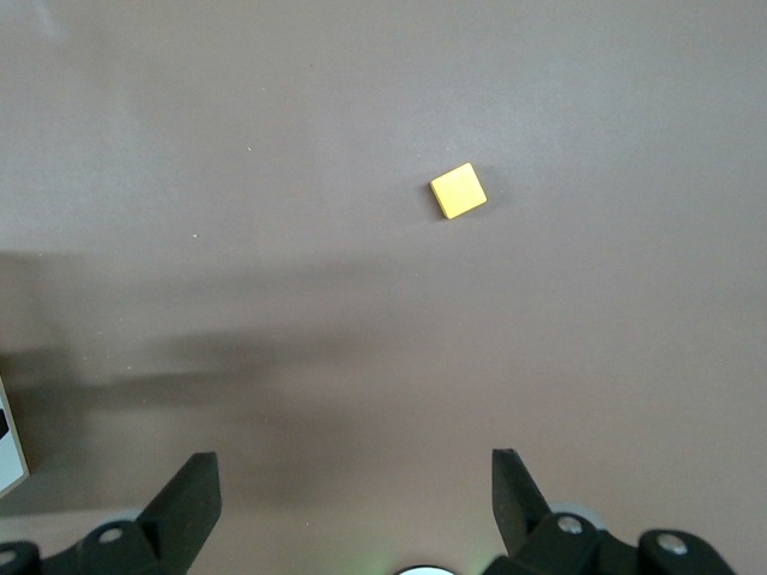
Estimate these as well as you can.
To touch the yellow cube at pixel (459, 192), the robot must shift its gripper ten centimetres to the right, thirteen centimetres up and forty centimetres forward.
